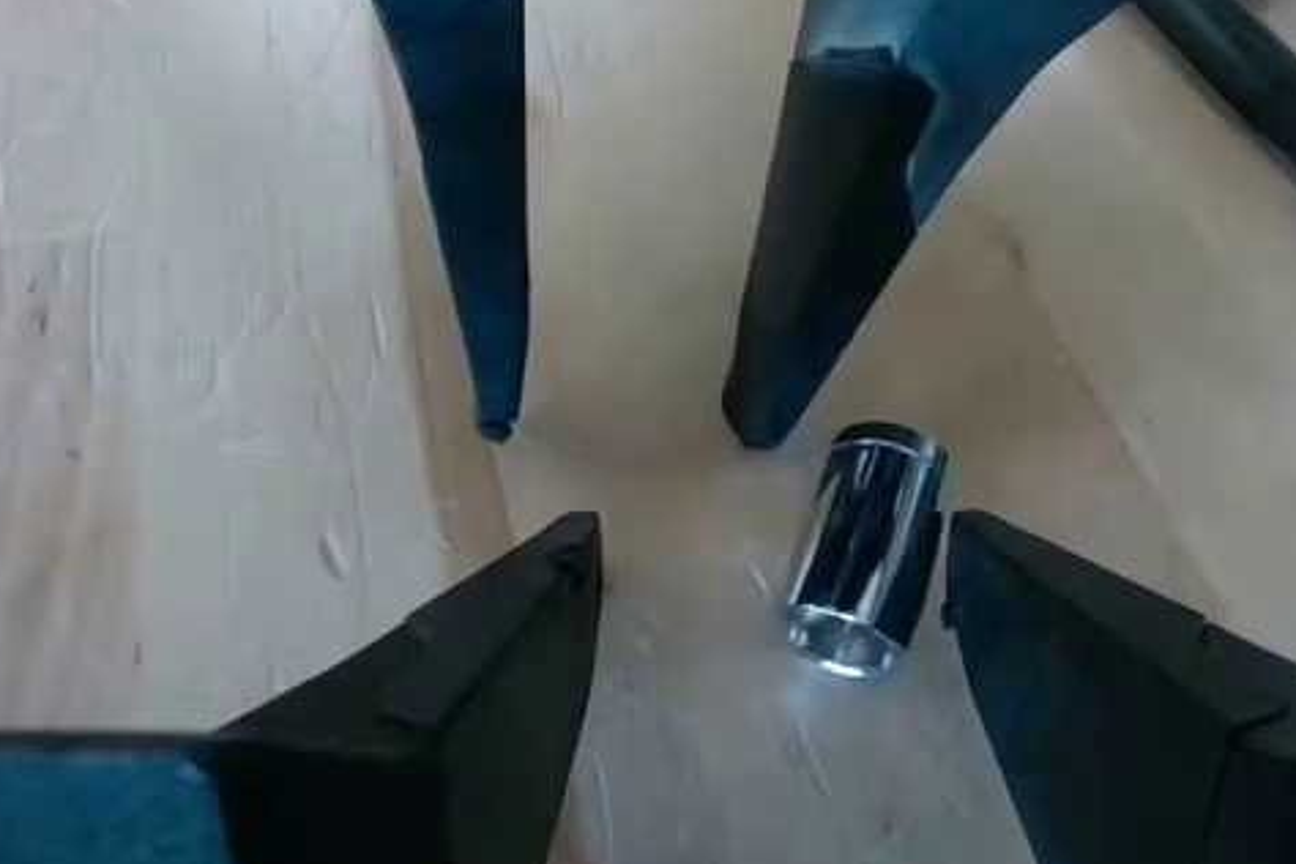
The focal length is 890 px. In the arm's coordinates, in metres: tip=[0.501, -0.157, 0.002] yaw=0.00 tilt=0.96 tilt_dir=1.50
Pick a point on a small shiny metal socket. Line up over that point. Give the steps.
Small shiny metal socket: pixel (865, 550)
Spot straight below the gripper: (787, 553)
Offset right in the picture ≈ 0.008 m
Offset up in the picture ≈ -0.002 m
Picture right, in the arm's axes = (cos(yaw), sin(yaw)) = (cos(0.00), sin(0.00)) = (1.000, 0.000)
Picture up, in the arm's axes = (-sin(yaw), cos(yaw)) = (0.000, 1.000)
Move = offset right · picture right + offset up · picture up = 0.008 · (1.000, 0.000) + (-0.002) · (0.000, 1.000) = (0.008, -0.002) m
Goal = tip + move = (0.501, -0.157) + (0.008, -0.002) = (0.509, -0.159) m
Distance to move = √(0.008² + (-0.002)²) = 0.008 m
Lined up before moving (within 0.02 m)? 0.008 < 0.02, so yes
